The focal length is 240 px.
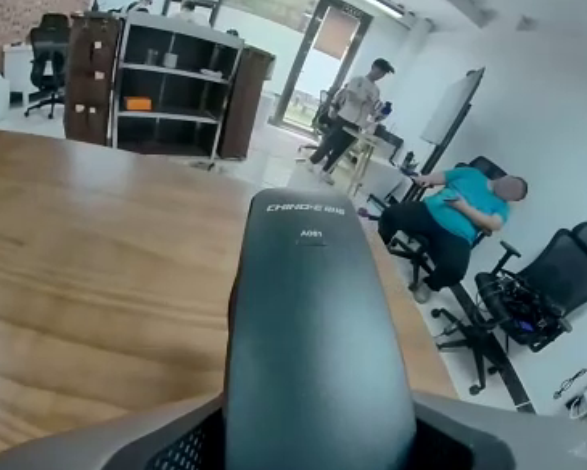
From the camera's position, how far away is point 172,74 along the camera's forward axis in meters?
1.462

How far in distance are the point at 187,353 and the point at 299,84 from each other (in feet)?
14.217

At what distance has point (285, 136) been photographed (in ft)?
12.124

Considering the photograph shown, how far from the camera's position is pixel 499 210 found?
1.302 m

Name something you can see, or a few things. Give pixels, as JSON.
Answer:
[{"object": "handset", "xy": [317, 346]}]

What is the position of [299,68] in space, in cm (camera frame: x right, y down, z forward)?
(9.4, -264.7, 349.4)

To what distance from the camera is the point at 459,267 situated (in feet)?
4.074

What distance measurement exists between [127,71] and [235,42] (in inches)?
26.77

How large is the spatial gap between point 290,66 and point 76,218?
4.199 m

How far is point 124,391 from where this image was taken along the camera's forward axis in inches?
4.75

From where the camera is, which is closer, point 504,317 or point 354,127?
point 504,317

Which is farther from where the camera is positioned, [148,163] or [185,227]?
[148,163]

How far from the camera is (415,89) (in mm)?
2871

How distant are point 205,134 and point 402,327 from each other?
1916mm

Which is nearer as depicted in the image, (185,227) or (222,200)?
(185,227)

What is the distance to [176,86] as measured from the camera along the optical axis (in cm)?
152.7

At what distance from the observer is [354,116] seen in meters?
2.268

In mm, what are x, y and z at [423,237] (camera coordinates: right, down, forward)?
(852, 5, 1475)
